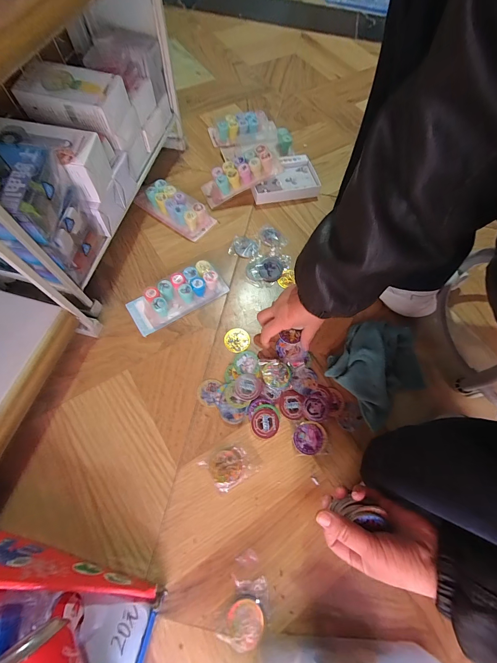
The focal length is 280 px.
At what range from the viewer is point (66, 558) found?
0.35 meters

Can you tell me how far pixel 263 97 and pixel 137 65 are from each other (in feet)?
1.38

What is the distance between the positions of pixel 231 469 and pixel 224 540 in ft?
0.29

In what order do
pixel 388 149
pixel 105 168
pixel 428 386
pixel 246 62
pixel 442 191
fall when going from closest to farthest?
pixel 442 191 → pixel 388 149 → pixel 105 168 → pixel 428 386 → pixel 246 62

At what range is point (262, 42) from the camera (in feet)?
3.01

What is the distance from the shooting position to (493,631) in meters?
0.20

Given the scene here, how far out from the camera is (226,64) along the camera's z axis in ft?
2.83

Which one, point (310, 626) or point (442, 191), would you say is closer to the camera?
point (442, 191)

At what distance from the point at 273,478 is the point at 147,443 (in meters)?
0.20

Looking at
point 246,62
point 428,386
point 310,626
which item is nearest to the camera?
point 310,626

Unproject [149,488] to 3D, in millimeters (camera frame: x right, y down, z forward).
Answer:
(-143, 227, 410)

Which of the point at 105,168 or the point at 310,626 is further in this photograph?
the point at 105,168

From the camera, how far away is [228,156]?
2.256ft

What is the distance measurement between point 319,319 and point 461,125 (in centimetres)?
26.1

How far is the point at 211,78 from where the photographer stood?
82.5 centimetres

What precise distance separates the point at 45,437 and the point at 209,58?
1118 mm

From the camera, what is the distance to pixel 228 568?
0.38 m

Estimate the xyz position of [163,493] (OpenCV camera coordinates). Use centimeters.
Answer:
(-12.2, 23.3, 40.9)

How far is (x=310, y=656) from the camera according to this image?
31.5 centimetres

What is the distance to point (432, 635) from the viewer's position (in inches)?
14.20

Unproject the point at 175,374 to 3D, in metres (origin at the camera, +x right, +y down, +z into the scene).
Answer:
(-0.124, 0.073, 0.480)

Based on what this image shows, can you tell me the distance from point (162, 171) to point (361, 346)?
0.58m

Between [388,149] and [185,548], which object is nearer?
[388,149]
